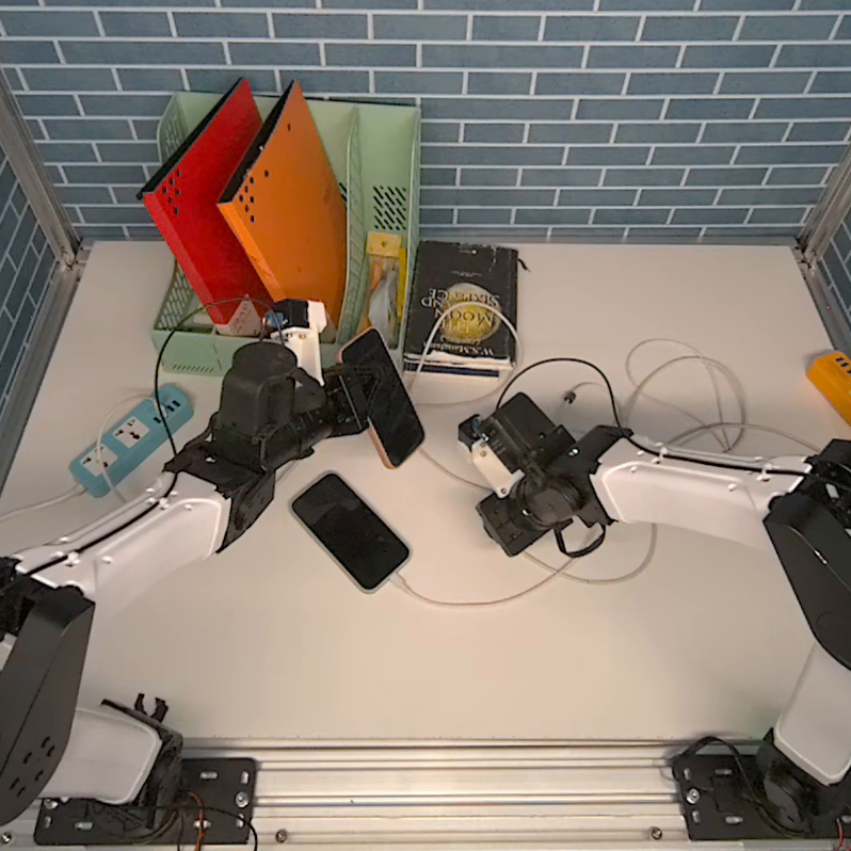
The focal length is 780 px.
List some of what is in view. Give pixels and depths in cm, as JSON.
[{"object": "phone with blue case", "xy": [366, 549], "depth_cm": 91.3}, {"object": "aluminium base rail", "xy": [452, 847], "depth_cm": 73.7}, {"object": "black book", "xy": [463, 321], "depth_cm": 110.2}, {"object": "orange folder", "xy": [276, 198], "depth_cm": 88.6}, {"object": "green plastic file organizer", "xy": [371, 153], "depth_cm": 106.9}, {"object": "yellow item in organizer", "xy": [386, 307], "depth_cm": 109.6}]
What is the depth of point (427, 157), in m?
1.137
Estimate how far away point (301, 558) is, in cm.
91.3
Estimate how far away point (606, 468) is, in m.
0.652
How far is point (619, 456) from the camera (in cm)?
66.3
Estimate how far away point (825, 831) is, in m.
0.735
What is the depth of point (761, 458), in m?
0.568
